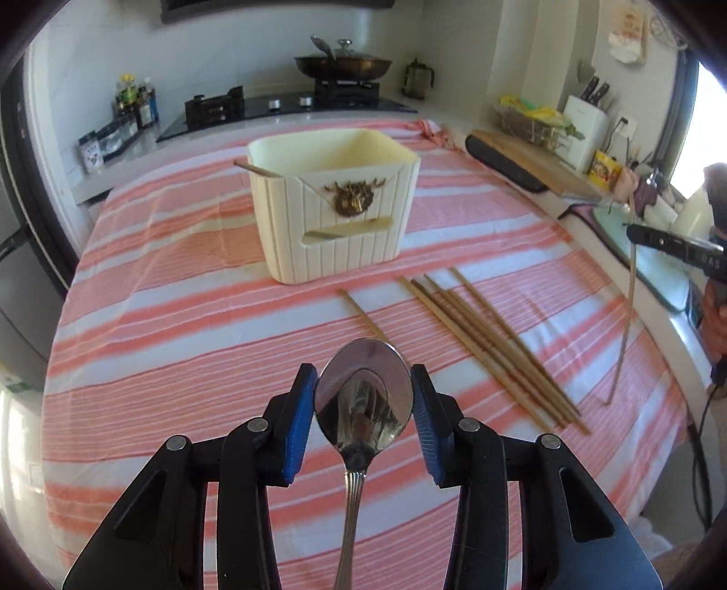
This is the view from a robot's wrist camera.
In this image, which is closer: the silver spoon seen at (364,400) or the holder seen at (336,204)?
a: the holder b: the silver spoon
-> b
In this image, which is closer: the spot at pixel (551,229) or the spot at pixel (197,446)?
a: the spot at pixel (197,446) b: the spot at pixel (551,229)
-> a
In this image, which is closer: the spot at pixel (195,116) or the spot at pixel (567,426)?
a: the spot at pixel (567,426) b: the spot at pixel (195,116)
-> a
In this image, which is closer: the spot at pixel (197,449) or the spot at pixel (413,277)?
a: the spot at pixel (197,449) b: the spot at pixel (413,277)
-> a
